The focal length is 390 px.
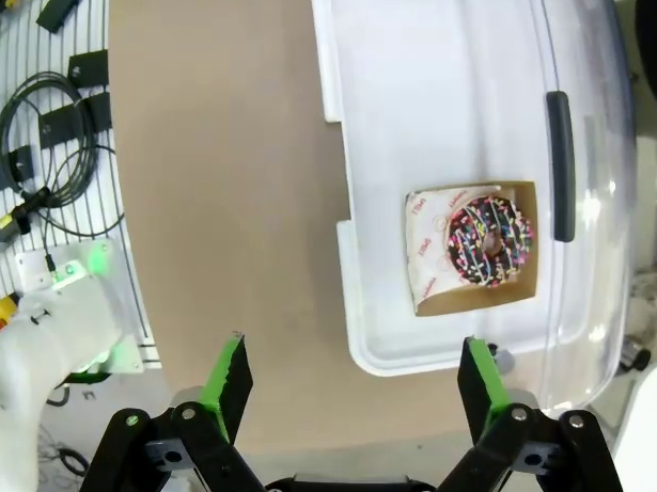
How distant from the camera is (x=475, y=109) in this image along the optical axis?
37.1 centimetres

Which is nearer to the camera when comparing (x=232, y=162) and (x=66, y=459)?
(x=232, y=162)

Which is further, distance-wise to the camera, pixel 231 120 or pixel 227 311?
pixel 227 311

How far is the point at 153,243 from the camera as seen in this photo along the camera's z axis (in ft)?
1.342

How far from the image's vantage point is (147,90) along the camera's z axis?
1.227 feet

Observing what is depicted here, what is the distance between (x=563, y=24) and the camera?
0.344m

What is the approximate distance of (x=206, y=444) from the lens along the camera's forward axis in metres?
0.082

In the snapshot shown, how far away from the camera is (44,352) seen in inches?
15.07

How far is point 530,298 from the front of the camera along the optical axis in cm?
38.5

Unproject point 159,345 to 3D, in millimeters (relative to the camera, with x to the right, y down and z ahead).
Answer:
(-207, 121, 435)

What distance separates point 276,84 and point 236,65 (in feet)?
0.159

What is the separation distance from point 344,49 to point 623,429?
2.420ft

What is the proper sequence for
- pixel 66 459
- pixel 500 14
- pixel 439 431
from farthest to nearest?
pixel 66 459 → pixel 439 431 → pixel 500 14

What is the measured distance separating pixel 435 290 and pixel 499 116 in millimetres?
202

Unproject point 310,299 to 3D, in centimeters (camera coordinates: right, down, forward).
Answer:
(-2.0, 5.8, 42.0)

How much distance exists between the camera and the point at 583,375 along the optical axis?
0.422 metres

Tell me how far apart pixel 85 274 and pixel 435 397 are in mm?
550

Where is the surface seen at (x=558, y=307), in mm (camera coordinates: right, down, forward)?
(281, 74, 414)

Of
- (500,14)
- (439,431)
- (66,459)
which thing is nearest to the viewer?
(500,14)

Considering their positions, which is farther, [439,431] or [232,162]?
[439,431]

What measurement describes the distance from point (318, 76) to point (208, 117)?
0.122 meters

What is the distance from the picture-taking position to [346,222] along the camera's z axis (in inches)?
14.82

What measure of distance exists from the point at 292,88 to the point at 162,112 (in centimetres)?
14.3
